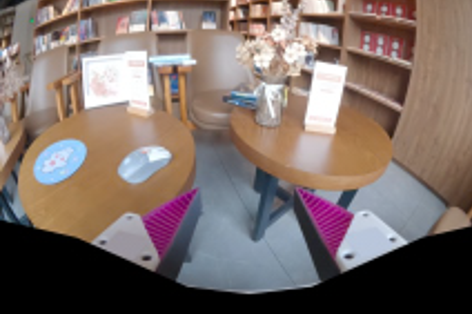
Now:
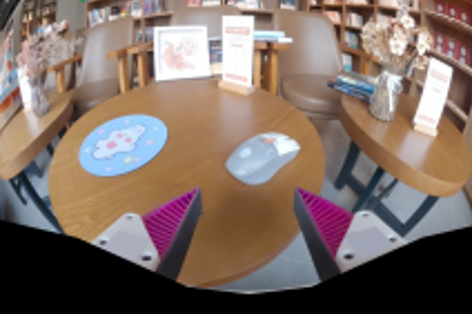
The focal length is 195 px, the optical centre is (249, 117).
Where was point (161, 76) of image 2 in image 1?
[89, 104]
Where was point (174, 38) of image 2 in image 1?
[99, 68]
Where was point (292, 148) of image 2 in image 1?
[164, 156]
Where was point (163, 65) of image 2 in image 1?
[91, 93]
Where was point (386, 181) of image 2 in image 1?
hidden
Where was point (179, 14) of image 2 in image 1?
[104, 43]
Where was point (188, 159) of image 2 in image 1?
[97, 169]
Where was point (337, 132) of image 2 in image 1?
hidden
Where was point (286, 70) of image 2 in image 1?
[198, 88]
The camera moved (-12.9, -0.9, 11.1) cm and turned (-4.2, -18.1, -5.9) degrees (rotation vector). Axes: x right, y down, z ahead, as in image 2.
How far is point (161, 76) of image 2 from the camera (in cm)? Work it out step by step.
In image 1: (89, 104)
Lens distortion: too large to triangulate
Estimated depth ≈ 87.7 cm
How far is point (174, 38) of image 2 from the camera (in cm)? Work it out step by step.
In image 1: (99, 68)
Lens distortion: too large to triangulate
Estimated depth ≈ 90.2 cm
